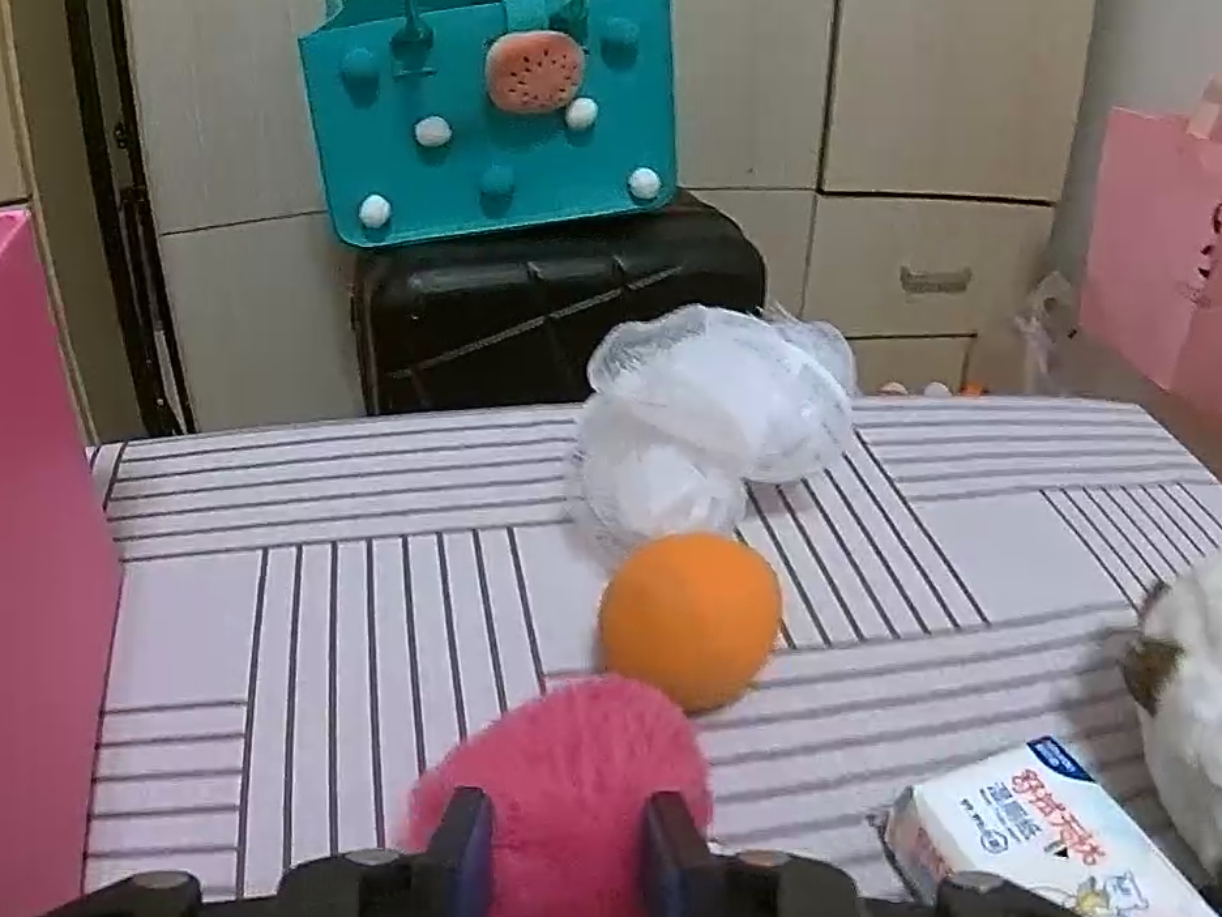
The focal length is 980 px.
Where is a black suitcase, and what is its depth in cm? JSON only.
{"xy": [550, 303], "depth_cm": 77.5}
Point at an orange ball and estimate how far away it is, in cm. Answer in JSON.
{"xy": [689, 617], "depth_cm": 21.2}
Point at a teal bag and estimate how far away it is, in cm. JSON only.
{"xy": [491, 120], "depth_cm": 71.4}
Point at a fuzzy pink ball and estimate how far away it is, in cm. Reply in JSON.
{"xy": [569, 828], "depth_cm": 12.9}
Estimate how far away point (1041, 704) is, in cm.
23.2
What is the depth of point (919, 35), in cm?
87.1
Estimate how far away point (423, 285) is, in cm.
75.4
